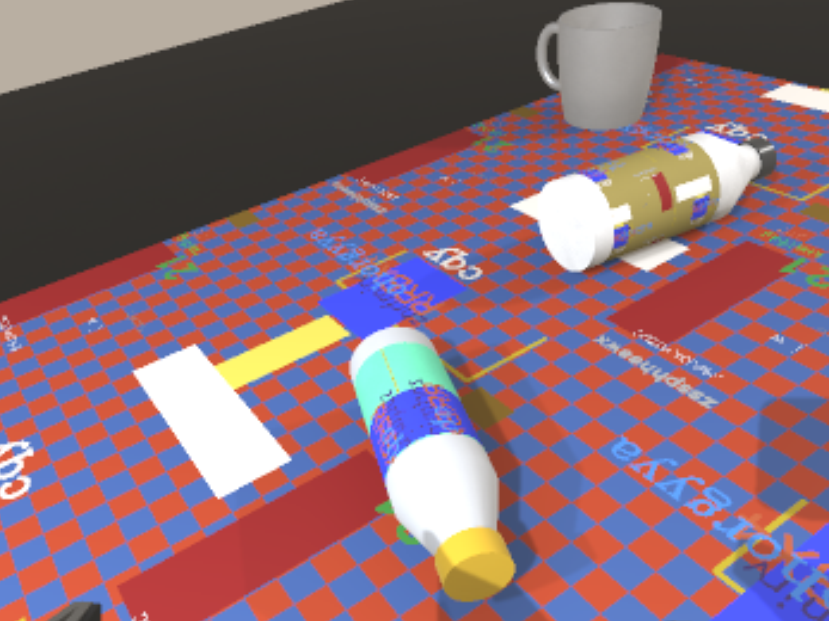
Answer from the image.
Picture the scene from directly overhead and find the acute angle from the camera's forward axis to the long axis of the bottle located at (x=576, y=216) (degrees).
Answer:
66 deg
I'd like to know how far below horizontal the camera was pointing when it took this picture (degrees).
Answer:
34 deg
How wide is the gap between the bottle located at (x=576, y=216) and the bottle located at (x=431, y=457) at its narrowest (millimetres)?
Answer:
139 mm
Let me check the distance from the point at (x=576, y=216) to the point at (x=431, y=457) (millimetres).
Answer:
234 mm
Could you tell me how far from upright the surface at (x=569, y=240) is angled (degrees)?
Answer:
0 deg
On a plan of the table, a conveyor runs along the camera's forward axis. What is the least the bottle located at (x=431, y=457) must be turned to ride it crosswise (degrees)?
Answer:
75 deg
